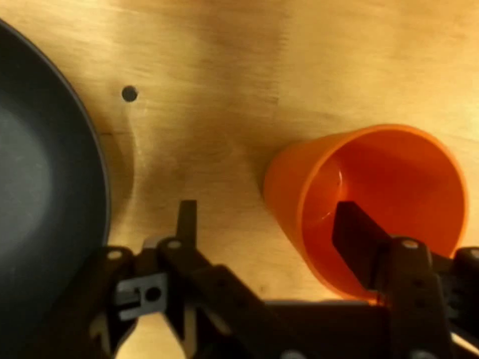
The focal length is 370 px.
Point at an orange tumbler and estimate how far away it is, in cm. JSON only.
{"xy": [381, 166], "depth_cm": 19.9}
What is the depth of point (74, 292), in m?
0.10
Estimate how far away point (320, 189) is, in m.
0.23
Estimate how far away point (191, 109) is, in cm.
21.9
